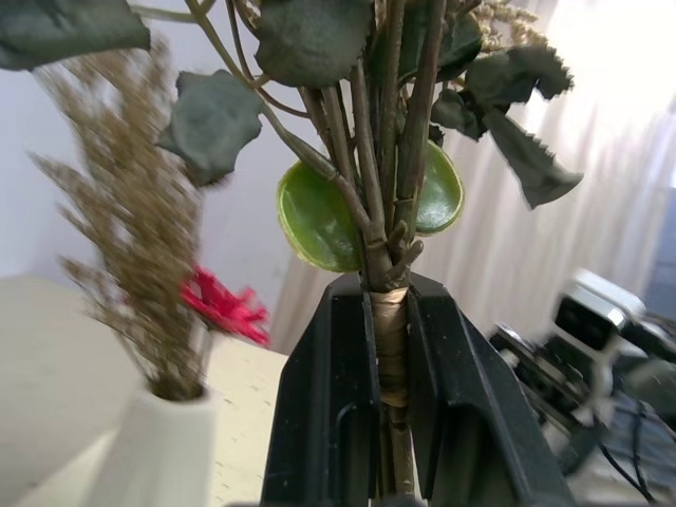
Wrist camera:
Need depth of pixel (137,107) from the camera. Answer in mm. Leave out the unit.
180

Need depth of pixel (609,210) from the camera. Answer in mm. Leave out the unit.
1084

Need depth of pixel (382,482) from the camera. Answer in mm. Leave out the unit.
86

Need depth of pixel (389,348) from the camera. Answer in mm. Leave out the unit.
83

Need depth of pixel (409,211) from the camera. Answer in mm. Leave out the unit.
82

